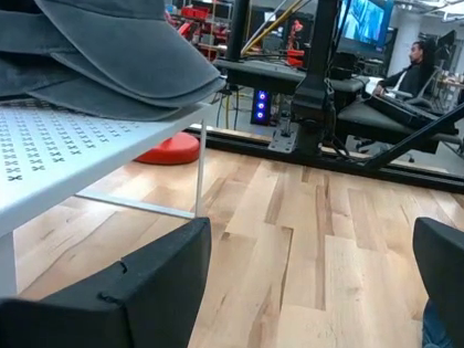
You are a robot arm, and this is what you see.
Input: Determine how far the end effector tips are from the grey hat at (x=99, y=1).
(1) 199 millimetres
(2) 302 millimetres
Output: 2
